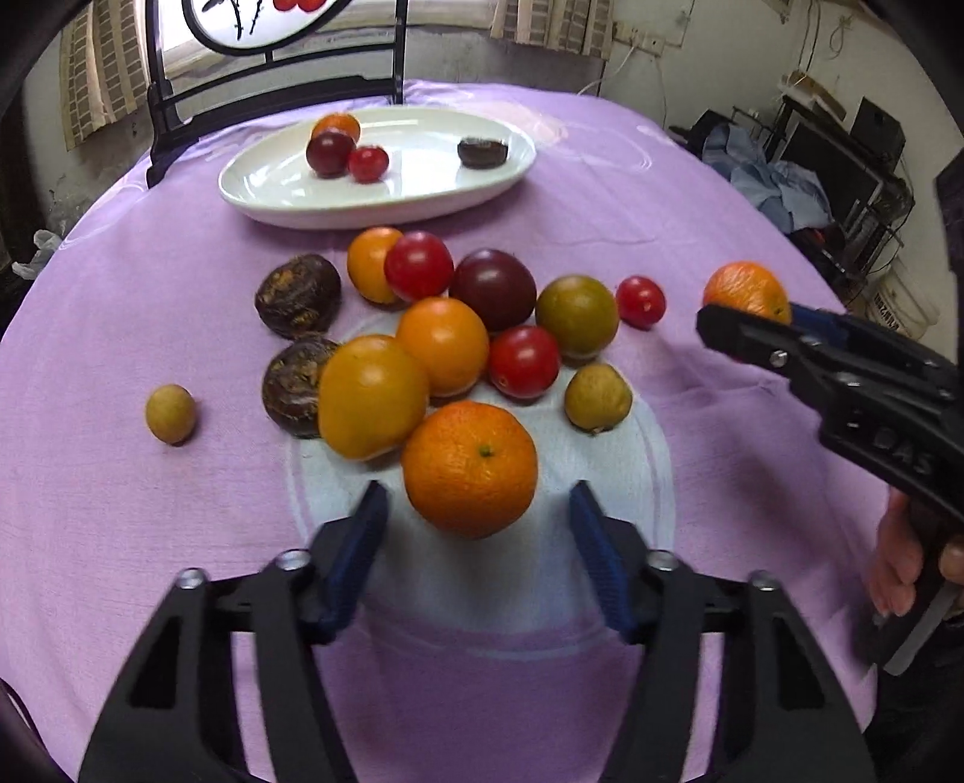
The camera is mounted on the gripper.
Prompt: Suppose this photo were printed on window glass so it reads correctly from indoors. Seen from indoors, is the small yellow fruit at [172, 414] to the left or right of the orange at [470, 463]?
Response: Left

Prompt: Which side edge, right or left, would the small yellow fruit at [172, 414] leave the frame through if it took the shortest horizontal path out?
Response: Left

Prompt: If the dark brown wrinkled fruit at [299, 300] and the orange at [470, 463] were accidentally swapped, on which side of the dark brown wrinkled fruit at [299, 300] would the orange at [470, 463] then be, right or left?
Response: Left

Prompt: Turning the image 90 degrees counterclockwise, in which half would the dark brown wrinkled fruit at [299, 300] land, top or bottom?
Response: Bottom

